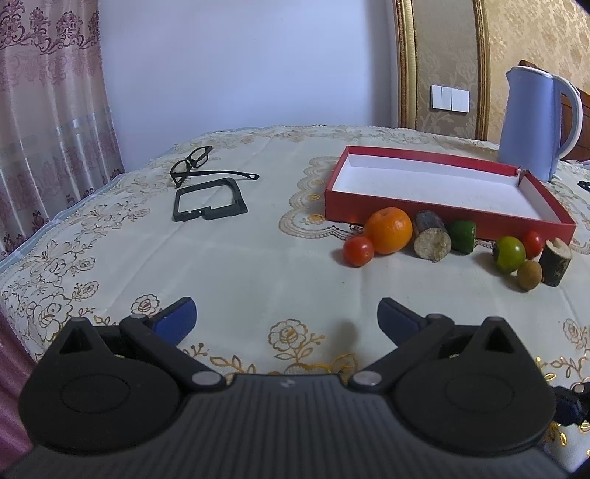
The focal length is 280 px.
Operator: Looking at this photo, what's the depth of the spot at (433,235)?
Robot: Approx. 21.2cm
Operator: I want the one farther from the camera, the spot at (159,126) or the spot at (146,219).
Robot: The spot at (159,126)
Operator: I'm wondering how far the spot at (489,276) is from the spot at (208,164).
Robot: Approx. 49.2cm
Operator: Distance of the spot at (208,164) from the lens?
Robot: Approx. 51.1cm
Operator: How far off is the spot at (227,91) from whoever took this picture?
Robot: Approx. 95.3cm
